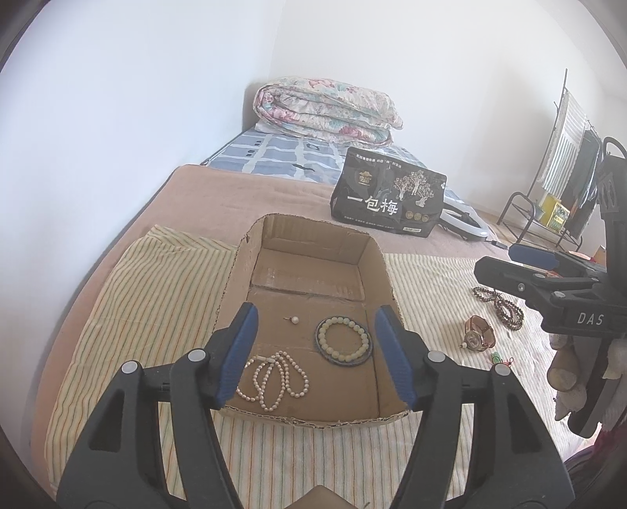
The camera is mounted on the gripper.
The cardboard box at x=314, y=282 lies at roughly 33 cm from the camera.
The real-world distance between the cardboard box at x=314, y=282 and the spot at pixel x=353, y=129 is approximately 102 cm.
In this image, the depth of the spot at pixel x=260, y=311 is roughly 27 cm.
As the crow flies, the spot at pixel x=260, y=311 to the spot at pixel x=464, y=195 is 216 cm.
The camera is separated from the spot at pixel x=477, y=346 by 27 cm.
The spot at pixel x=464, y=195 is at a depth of 183 cm.
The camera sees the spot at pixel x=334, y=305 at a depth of 31 cm.
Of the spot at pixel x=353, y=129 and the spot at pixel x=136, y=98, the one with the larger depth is the spot at pixel x=353, y=129.
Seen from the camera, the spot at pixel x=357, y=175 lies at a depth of 45 cm.
